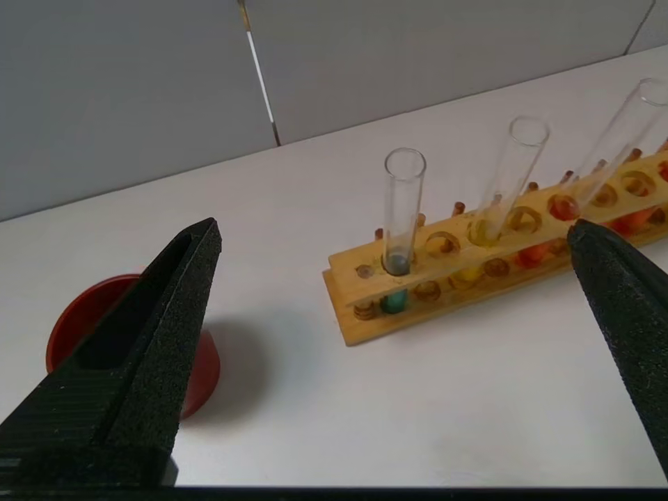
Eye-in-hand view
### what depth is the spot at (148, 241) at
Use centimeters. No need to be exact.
The camera is 41 centimeters from the spot at (148, 241).

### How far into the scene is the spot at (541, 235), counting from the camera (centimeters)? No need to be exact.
It's 29 centimeters away.

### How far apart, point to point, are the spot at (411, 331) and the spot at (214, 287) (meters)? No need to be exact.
Around 0.17 meters, point to point.

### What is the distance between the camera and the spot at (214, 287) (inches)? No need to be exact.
It's roughly 15 inches from the lens.

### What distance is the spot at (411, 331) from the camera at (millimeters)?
Depth: 350 millimeters.

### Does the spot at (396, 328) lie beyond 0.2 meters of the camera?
Yes

